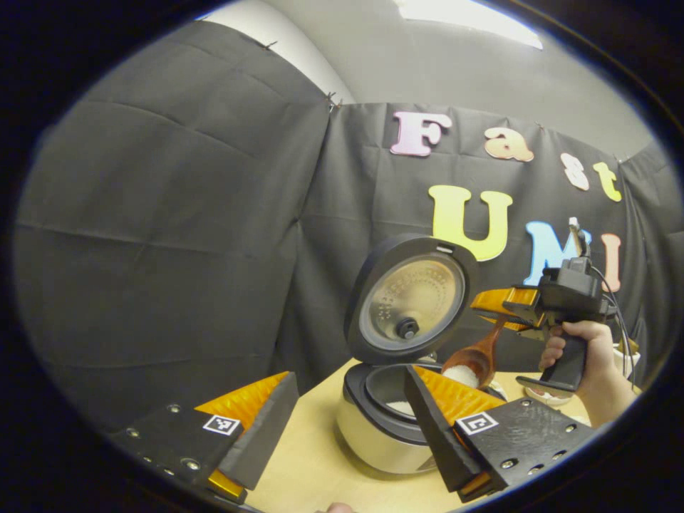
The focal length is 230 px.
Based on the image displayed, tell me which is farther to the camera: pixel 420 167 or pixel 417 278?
pixel 420 167

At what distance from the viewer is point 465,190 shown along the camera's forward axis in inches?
31.86

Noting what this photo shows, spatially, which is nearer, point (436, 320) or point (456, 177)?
point (436, 320)

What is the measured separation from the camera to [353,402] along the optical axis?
254 millimetres

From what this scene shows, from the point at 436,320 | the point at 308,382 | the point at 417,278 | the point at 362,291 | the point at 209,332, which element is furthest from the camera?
the point at 308,382

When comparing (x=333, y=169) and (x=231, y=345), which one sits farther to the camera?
(x=333, y=169)

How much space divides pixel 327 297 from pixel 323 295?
19 mm

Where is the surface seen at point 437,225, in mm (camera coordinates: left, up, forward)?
(-366, 137, 816)

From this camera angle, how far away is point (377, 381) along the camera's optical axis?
31.7 cm

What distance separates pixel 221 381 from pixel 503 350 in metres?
1.03

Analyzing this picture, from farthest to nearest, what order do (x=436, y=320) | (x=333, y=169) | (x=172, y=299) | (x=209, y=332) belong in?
(x=333, y=169) > (x=209, y=332) > (x=172, y=299) > (x=436, y=320)

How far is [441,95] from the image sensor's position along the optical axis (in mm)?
1916

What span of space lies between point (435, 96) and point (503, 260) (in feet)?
8.74

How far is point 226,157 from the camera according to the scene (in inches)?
23.95

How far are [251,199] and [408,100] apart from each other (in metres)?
2.87

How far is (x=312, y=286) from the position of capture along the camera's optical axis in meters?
0.89

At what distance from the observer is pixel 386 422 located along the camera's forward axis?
19.3 centimetres

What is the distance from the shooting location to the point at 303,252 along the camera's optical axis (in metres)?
0.92

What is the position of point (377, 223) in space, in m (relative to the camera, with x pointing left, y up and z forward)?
(-0.142, 0.149, 0.882)

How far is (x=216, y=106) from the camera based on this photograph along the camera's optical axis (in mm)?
515

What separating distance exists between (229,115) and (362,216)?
690mm

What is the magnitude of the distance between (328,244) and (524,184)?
0.92 metres

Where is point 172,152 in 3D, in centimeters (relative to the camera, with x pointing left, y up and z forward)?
(47.9, 33.3, 43.9)
